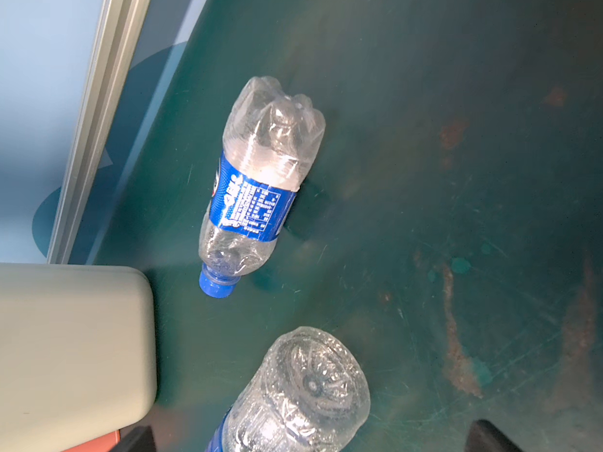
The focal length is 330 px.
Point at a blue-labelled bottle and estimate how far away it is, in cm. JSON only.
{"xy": [274, 129], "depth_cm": 18.8}
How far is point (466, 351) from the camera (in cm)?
15.4
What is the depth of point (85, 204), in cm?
50.4
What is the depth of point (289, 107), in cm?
18.7
